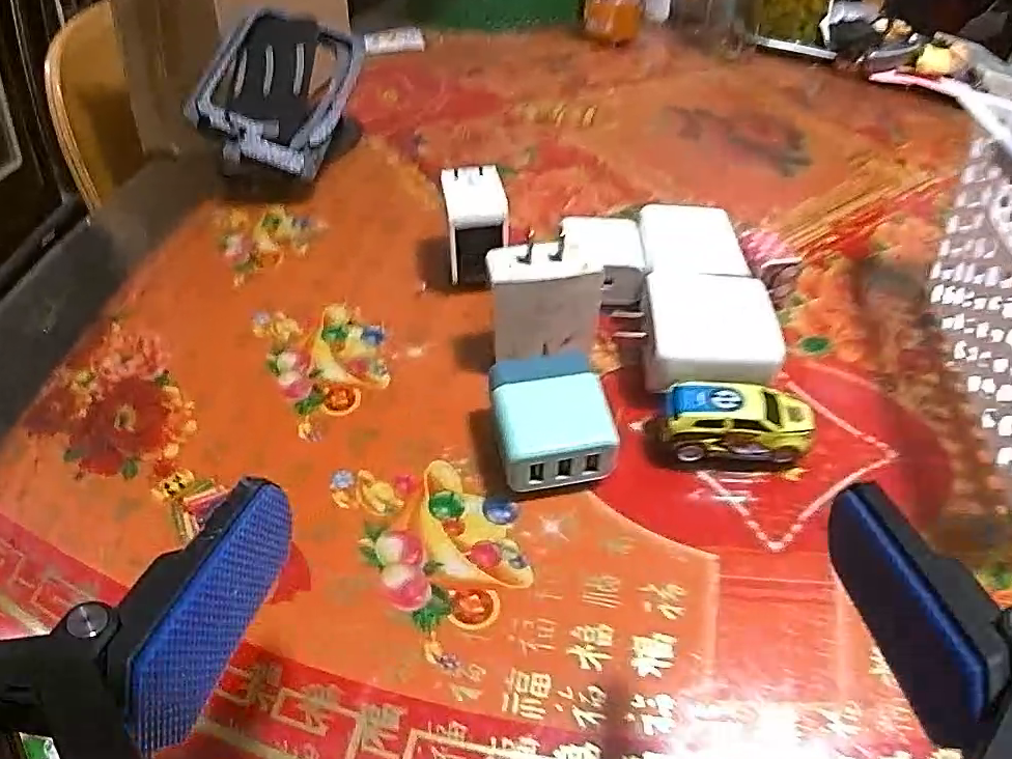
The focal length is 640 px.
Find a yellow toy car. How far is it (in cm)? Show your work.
Pixel: (730, 426)
Edges: (731, 460), (734, 382)
Apparent size = √((734 − 731)² + (460 − 382)²) = 78 px
Physical size ≈ 3.3 cm
Distance = focal length × physical size / apparent size = 640 × 3.3 / 78 = 27.1 cm
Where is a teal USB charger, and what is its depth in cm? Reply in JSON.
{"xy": [554, 431], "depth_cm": 23.9}
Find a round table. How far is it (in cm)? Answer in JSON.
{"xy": [476, 683], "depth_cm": 19.2}
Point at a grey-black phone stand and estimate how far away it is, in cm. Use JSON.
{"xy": [279, 97], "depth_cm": 41.7}
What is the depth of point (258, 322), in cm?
32.4
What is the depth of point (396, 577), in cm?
22.2
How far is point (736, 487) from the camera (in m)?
0.261
